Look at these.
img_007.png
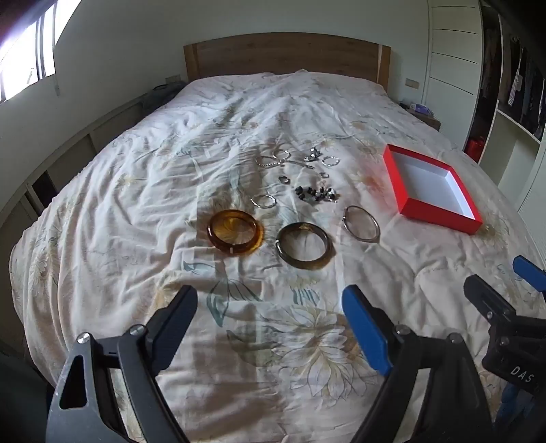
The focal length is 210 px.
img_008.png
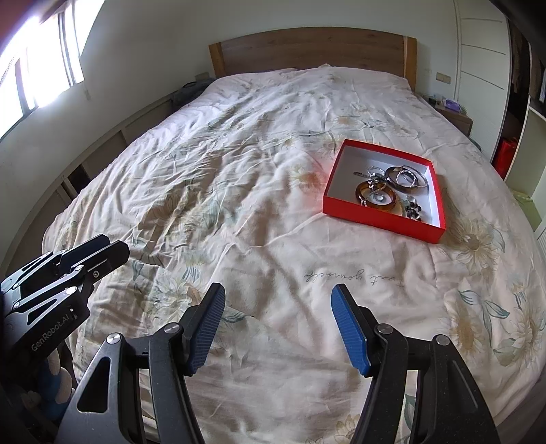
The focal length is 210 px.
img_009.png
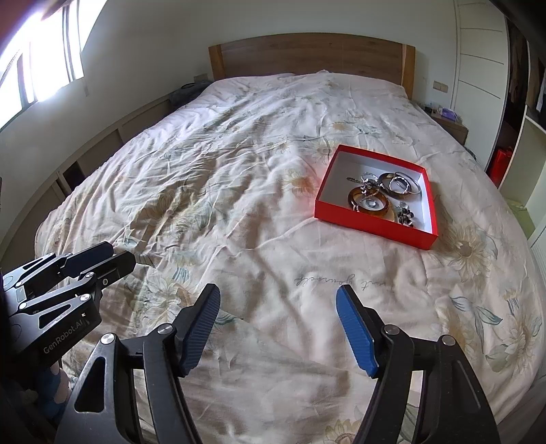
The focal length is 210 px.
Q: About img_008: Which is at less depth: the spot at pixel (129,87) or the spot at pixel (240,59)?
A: the spot at pixel (129,87)
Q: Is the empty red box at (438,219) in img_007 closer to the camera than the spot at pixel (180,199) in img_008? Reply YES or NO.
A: YES
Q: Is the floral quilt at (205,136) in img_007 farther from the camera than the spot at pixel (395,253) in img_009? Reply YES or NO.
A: YES
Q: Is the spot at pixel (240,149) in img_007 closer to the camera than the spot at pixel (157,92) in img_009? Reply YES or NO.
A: YES
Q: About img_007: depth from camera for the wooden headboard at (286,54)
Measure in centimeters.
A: 133.1 cm
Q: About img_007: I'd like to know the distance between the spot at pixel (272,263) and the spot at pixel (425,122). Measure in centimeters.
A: 203.9 cm
